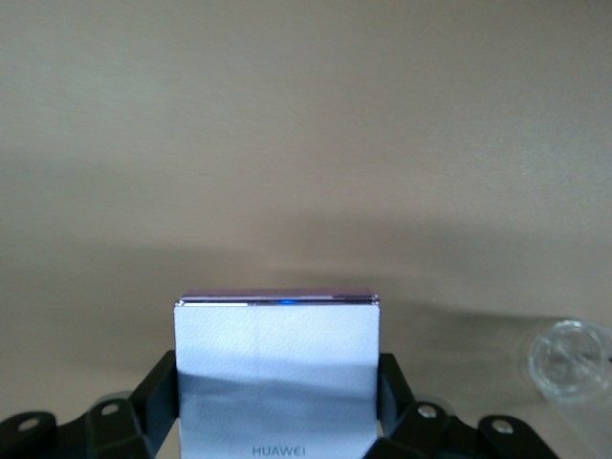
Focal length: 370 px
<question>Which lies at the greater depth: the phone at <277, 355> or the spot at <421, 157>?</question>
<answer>the spot at <421, 157></answer>
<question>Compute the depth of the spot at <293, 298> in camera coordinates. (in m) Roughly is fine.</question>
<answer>0.14 metres</answer>
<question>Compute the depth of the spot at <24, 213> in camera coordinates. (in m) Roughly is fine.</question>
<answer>0.24 metres</answer>
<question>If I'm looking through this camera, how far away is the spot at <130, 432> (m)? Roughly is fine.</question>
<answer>0.10 metres</answer>
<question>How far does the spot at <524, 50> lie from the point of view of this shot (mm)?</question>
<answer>228 millimetres</answer>
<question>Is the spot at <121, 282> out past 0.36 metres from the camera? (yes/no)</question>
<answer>no</answer>
